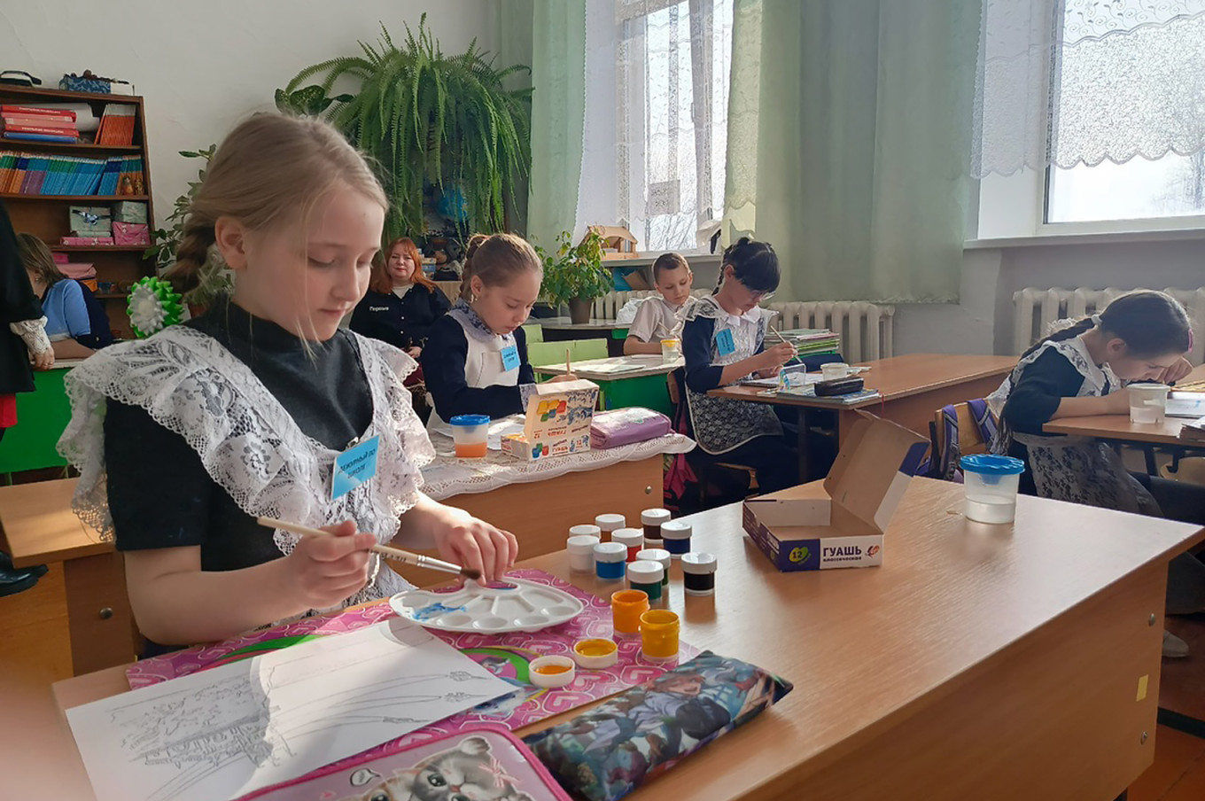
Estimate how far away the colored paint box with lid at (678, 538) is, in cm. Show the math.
Edge pixels: (676, 519), (676, 557)
Physical size ~ 5.3 cm
Size in the image = 557 - 519 = 38 px
Focal length ~ 850 px
Depth = focal length * physical size / size in the image = 850 * 5.3 / 38 = 118.6 cm
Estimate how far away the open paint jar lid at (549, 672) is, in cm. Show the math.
Edge pixels: (528, 671), (575, 671)
Physical size ~ 4.5 cm
Size in the image = 575 - 528 = 47 px
Depth = focal length * physical size / size in the image = 850 * 4.5 / 47 = 81.4 cm
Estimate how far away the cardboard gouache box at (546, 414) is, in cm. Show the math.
Edge pixels: (501, 439), (590, 439)
Physical size ~ 21.0 cm
Size in the image = 590 - 501 = 89 px
Depth = focal length * physical size / size in the image = 850 * 21.0 / 89 = 200.6 cm
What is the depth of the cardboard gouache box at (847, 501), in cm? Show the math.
Edge pixels: (771, 562), (929, 442)
Physical size ~ 27.9 cm
Size in the image = sqrt((929 - 771)**2 + (562 - 442)**2) = 198 px
Depth = focal length * physical size / size in the image = 850 * 27.9 / 198 = 119.8 cm
